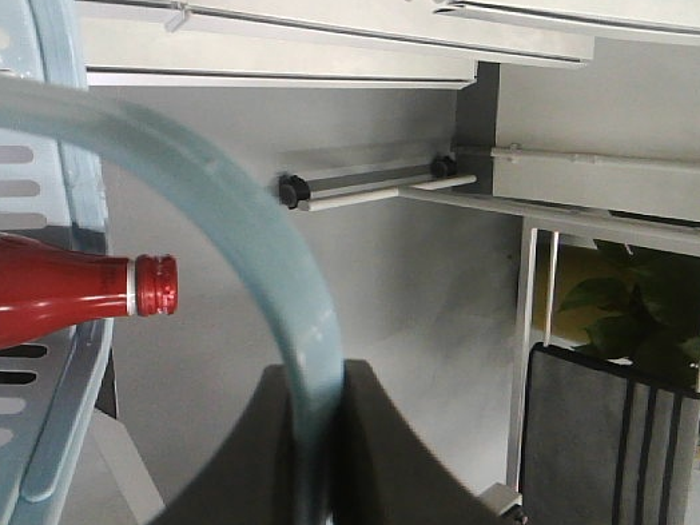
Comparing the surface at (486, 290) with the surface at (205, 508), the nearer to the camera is the surface at (205, 508).
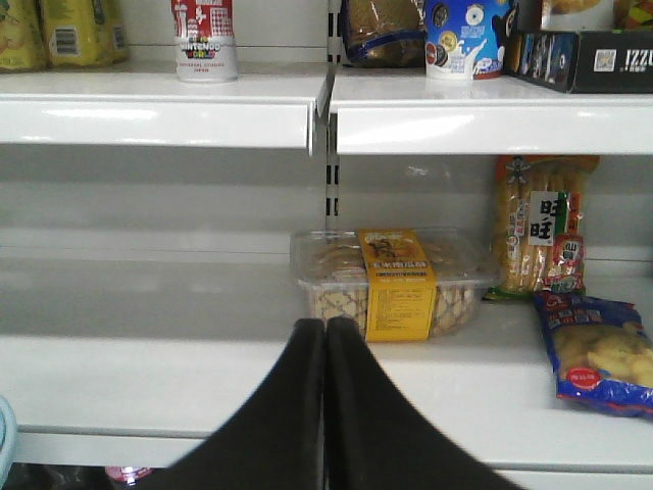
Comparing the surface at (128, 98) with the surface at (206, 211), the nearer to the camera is the surface at (128, 98).
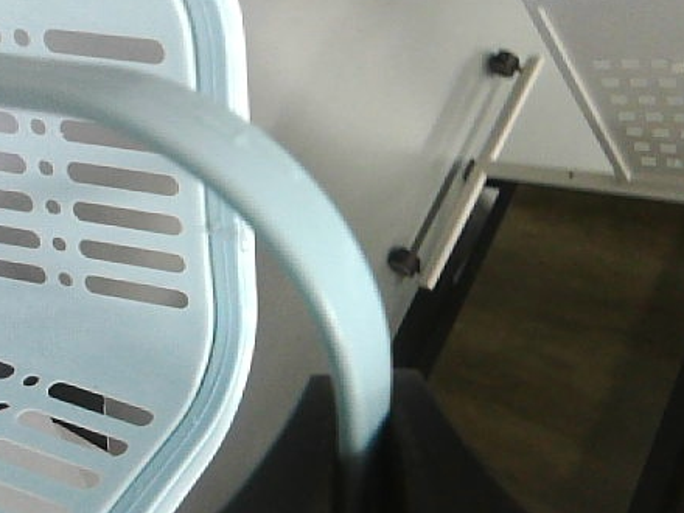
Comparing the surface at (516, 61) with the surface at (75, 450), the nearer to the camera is the surface at (75, 450).
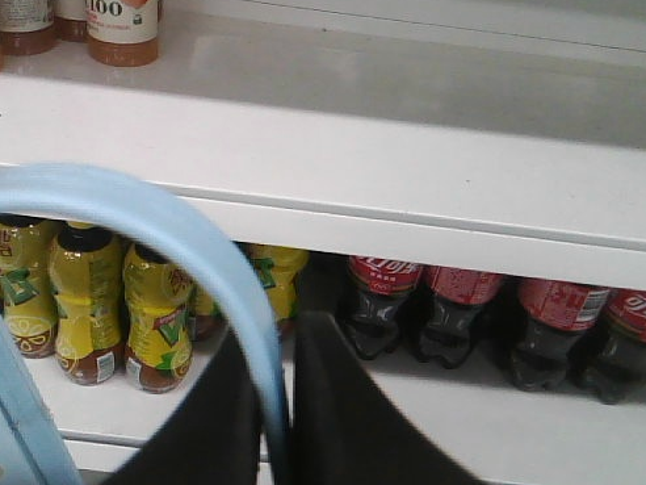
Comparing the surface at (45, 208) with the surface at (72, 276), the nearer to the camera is the surface at (45, 208).
